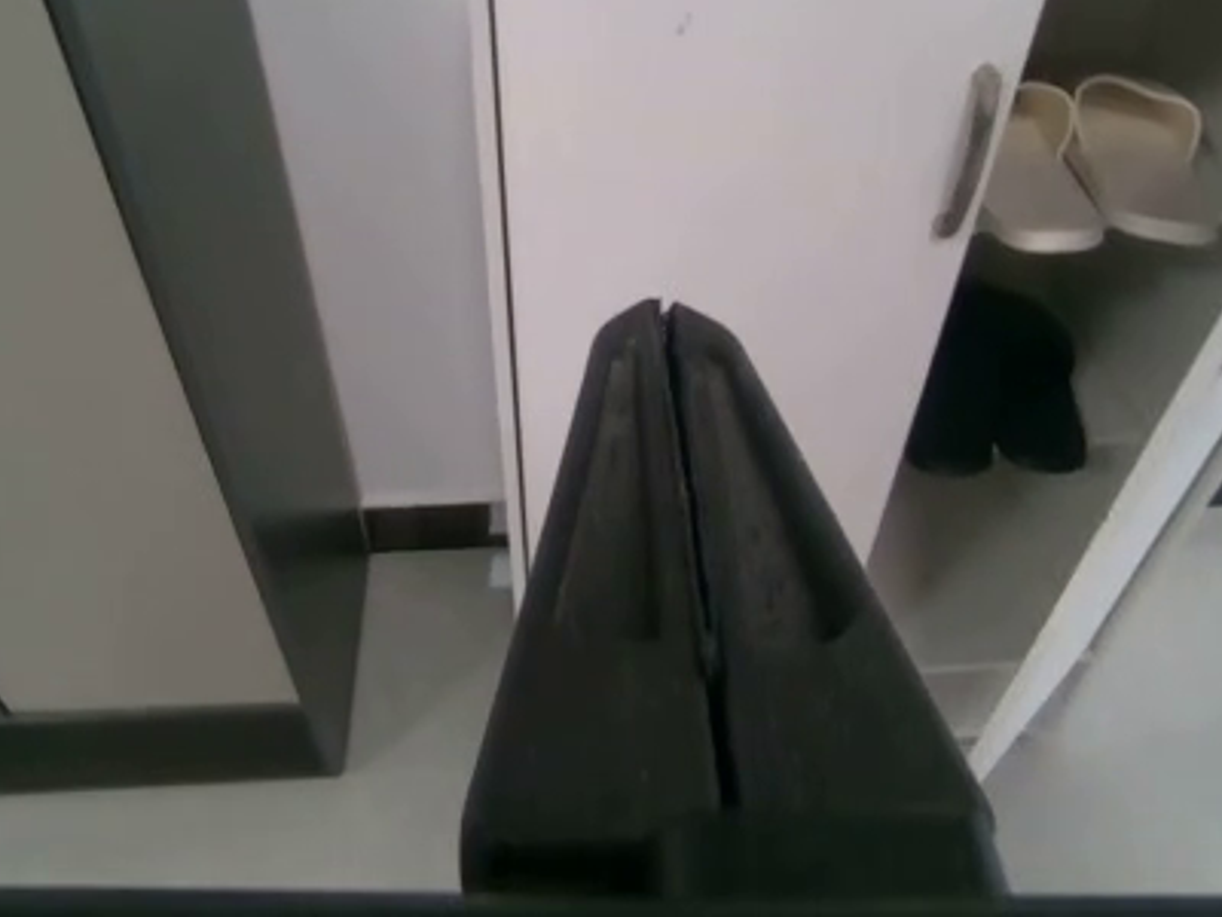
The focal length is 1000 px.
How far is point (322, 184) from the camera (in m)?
0.878
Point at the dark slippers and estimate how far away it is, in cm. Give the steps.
Position in the image: (1000, 383)
Edges: (995, 288), (995, 456)
Span in the image = 456 − 288 = 168 px
Actual span ≈ 13.7 cm
Distance = focal length × actual span ÷ span in the image = 1000 × 13.7 ÷ 168 = 81.5 cm
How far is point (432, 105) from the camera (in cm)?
83.3
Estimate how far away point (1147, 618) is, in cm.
114.8
